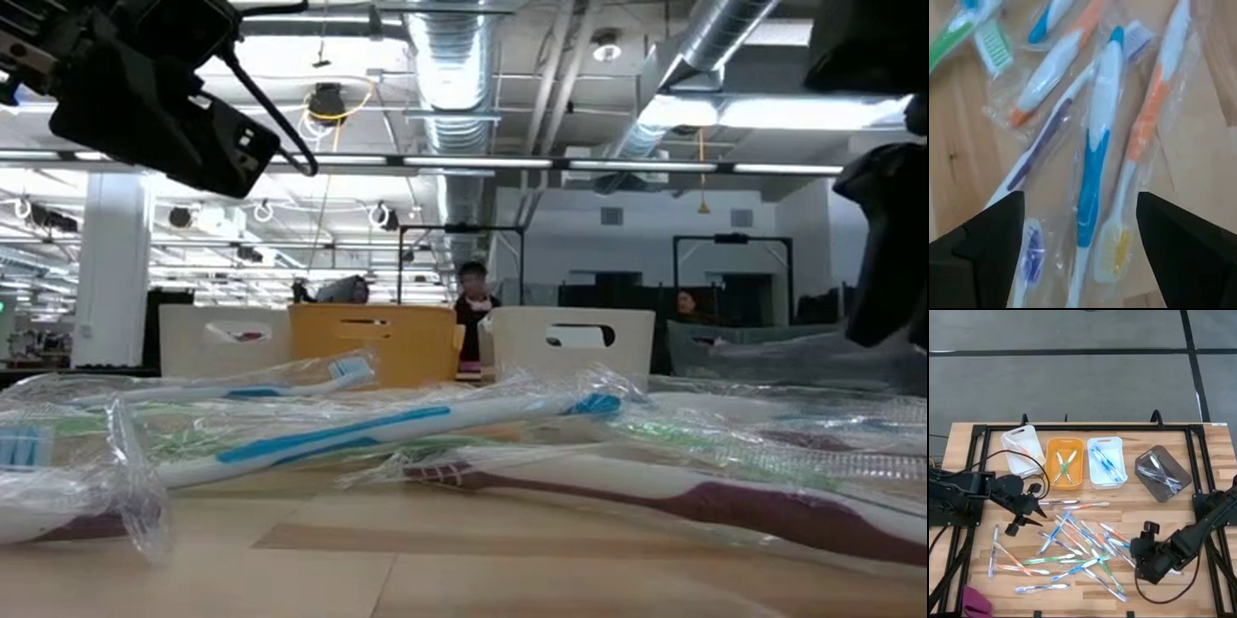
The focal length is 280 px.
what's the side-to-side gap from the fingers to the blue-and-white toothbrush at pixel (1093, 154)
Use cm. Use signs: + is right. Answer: 0.9
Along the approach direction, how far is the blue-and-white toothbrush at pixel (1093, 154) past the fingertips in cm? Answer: 3.9
